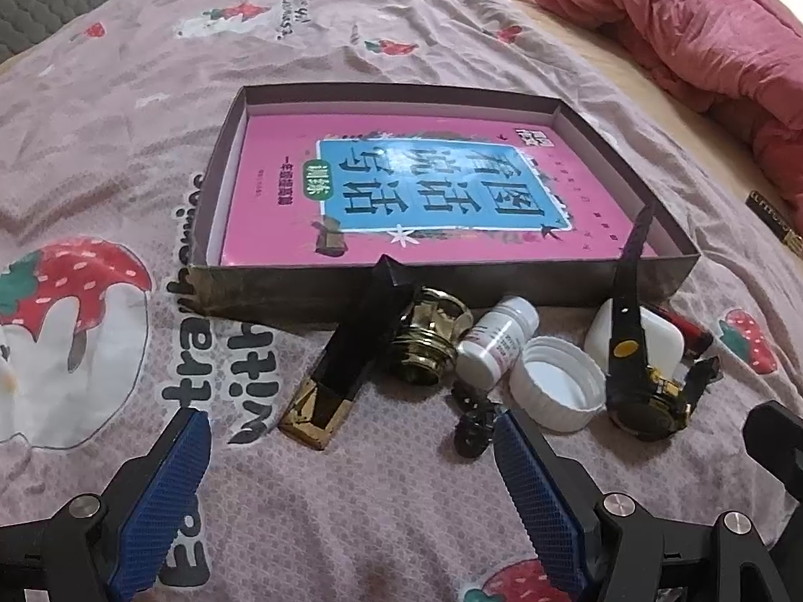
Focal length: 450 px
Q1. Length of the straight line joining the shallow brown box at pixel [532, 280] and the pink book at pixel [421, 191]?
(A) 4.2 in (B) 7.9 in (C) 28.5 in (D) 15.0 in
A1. (A) 4.2 in

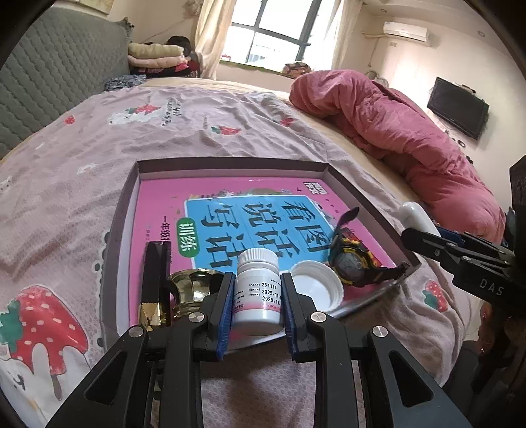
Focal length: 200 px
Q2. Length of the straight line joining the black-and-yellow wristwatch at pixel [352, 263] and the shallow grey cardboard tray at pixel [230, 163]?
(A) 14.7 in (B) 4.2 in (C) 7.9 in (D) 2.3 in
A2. (C) 7.9 in

